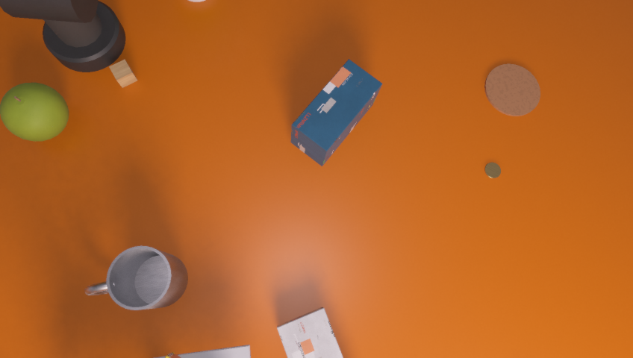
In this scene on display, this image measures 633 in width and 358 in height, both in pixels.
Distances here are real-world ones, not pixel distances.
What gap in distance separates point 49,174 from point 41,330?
0.199 meters

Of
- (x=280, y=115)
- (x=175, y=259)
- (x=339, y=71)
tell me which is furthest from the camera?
(x=280, y=115)

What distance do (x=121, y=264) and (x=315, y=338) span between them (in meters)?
0.243

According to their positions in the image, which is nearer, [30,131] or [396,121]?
[30,131]

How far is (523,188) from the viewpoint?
2.080 ft

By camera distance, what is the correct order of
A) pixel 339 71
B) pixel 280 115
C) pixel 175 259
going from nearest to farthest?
pixel 175 259 → pixel 339 71 → pixel 280 115

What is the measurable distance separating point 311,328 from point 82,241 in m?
0.317

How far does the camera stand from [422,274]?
59.2 cm

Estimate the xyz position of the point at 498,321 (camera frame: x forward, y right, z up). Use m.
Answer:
(0.583, 0.242, -0.190)

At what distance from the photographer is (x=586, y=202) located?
63.5 cm

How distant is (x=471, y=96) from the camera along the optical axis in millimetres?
666

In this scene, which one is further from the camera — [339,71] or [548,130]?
[548,130]

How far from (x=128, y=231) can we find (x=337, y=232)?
278 millimetres

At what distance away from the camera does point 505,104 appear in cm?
66.2

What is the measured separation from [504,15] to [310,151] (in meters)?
0.401

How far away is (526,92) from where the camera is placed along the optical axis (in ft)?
2.199

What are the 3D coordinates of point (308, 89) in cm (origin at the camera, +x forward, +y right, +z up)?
(64.9, -1.2, 13.3)

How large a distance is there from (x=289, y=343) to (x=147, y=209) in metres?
0.257

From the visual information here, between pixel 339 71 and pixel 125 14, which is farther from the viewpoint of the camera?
pixel 125 14

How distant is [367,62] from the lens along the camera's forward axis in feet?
2.191

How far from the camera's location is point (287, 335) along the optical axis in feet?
1.737

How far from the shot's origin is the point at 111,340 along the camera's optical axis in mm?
543

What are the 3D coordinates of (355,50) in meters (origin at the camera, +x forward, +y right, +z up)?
(0.672, 0.060, 0.197)
